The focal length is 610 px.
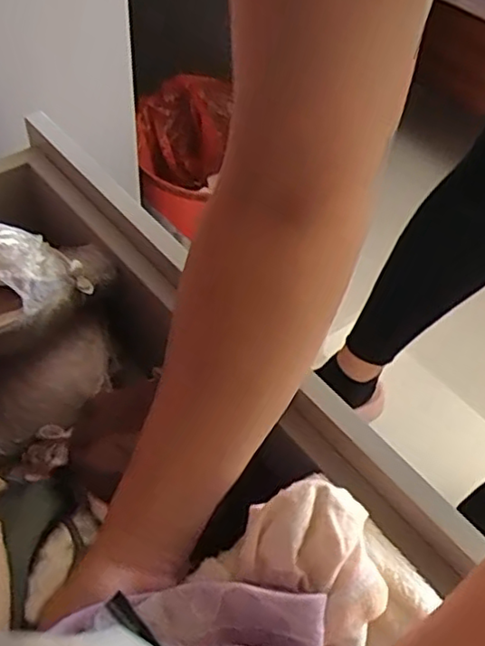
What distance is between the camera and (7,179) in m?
0.576

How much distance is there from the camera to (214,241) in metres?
0.343

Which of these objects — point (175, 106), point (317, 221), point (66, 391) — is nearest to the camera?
point (317, 221)

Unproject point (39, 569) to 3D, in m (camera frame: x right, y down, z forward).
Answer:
(-0.132, 0.160, 0.378)

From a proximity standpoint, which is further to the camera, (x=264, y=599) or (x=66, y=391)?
(x=66, y=391)

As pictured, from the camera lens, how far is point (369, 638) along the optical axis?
0.313m

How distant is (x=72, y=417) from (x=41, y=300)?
103mm

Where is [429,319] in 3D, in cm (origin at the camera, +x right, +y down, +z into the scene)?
(24.0, -0.2, 81.2)

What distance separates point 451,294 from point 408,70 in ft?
1.674

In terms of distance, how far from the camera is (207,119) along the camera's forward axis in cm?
101.6

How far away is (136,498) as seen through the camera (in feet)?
1.120

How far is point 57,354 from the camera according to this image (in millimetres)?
496

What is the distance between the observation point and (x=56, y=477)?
437 millimetres

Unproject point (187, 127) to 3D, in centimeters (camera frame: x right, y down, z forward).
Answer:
(-9.1, -31.5, 104.1)

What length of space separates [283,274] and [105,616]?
0.206 metres

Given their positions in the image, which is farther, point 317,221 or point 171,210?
point 171,210

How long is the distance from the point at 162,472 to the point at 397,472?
15.7cm

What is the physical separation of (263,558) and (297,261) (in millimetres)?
163

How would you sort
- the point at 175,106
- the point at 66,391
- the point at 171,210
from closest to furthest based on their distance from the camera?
the point at 66,391 → the point at 171,210 → the point at 175,106

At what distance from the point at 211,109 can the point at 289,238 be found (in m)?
0.738

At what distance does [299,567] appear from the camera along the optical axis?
31.6 cm

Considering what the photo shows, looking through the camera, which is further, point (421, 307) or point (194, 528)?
point (421, 307)

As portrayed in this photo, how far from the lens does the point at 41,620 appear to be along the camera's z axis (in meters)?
0.350
